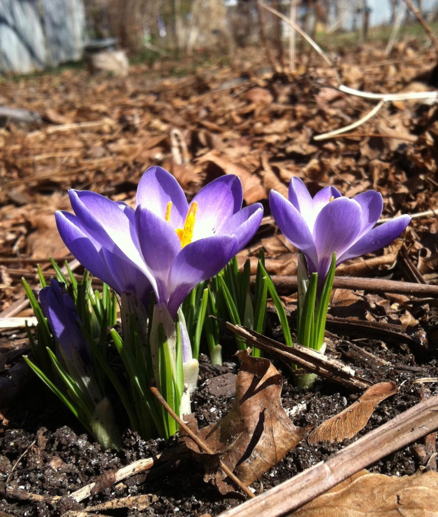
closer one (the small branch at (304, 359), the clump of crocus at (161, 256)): The clump of crocus.
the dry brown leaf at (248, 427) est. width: 43 mm.
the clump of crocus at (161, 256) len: 103 mm.
